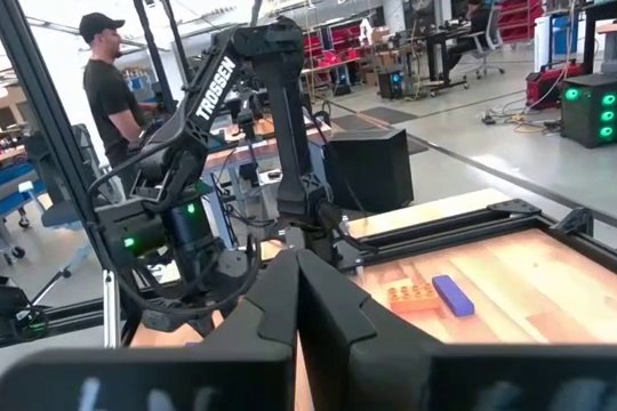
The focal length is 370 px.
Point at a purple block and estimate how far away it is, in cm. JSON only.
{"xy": [451, 295], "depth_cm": 50.3}
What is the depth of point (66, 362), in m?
0.03
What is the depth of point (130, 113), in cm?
189.4
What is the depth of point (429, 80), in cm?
552.7
